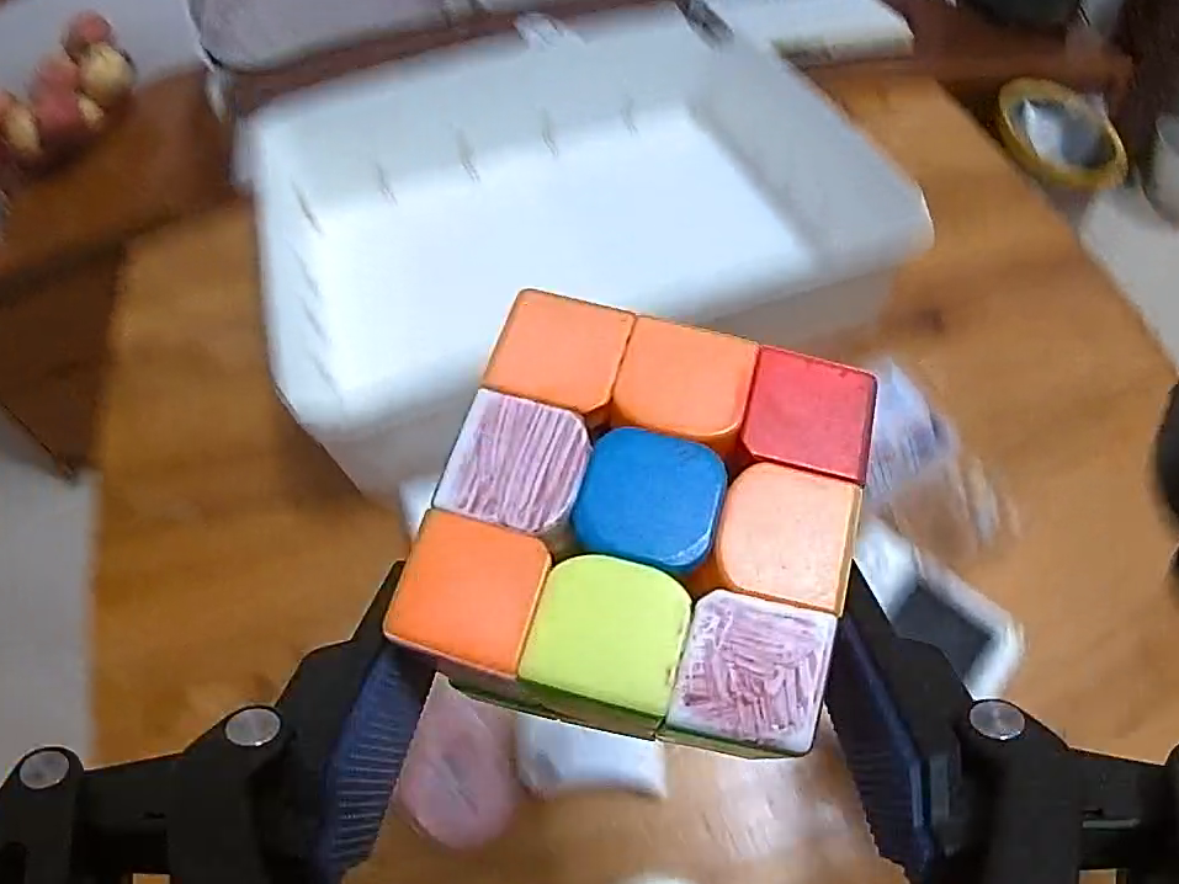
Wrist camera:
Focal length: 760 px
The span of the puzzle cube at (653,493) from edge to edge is 0.018 meters.
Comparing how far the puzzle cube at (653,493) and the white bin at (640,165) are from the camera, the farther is the white bin.
